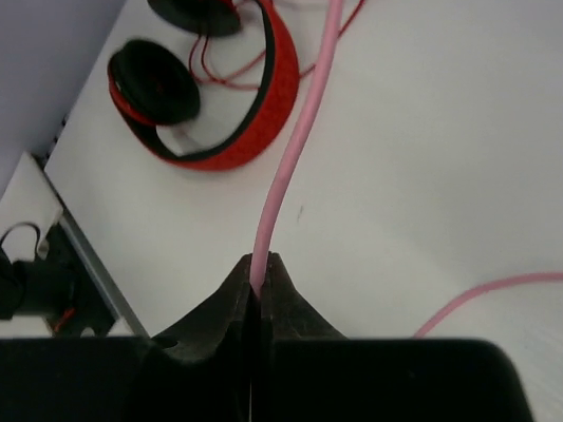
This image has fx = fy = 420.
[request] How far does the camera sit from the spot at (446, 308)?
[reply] roughly 9.7 in
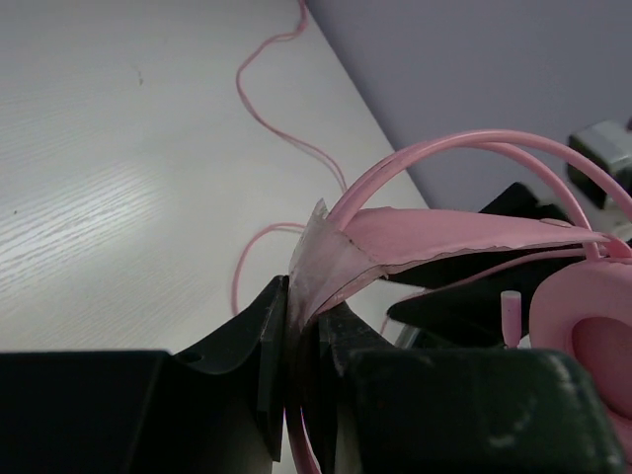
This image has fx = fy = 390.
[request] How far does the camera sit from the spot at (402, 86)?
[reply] roughly 30.7 in
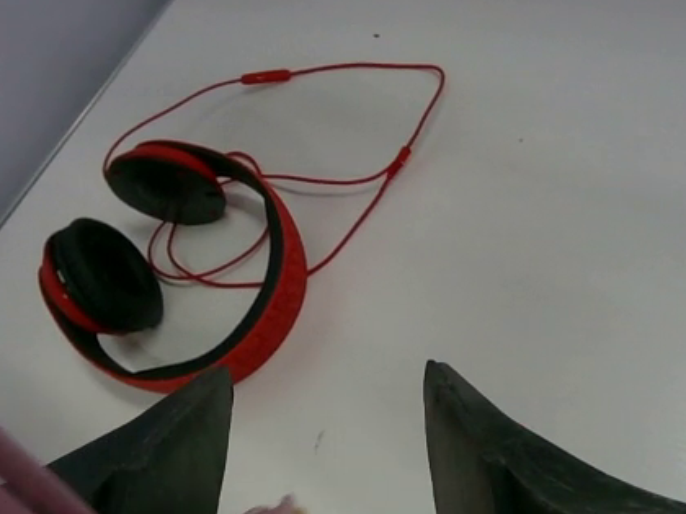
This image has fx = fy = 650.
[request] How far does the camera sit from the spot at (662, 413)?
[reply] roughly 12.0 in
